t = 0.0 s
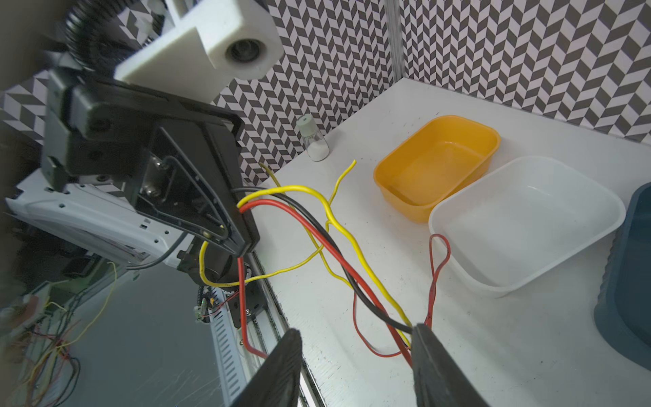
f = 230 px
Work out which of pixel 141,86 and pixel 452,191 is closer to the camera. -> pixel 141,86
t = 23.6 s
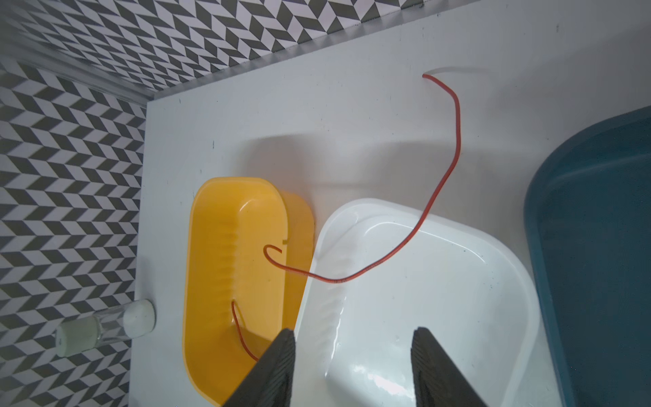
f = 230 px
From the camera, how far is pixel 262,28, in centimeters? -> 31.3
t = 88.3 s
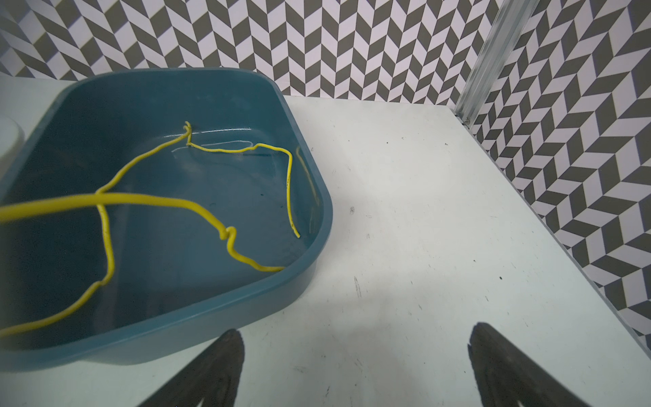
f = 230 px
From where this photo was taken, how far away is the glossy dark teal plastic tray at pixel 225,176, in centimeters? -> 26.1
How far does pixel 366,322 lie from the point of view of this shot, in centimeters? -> 17.7
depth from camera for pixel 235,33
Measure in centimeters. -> 34.5
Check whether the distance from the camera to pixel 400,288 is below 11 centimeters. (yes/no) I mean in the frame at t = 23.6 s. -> no
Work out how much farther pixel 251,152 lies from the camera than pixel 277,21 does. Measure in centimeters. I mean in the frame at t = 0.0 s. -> 12.0
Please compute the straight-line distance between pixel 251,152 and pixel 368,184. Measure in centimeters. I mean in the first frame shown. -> 38.1
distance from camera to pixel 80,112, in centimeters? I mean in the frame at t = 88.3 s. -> 20.2
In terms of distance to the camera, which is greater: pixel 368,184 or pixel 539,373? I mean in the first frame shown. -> pixel 368,184
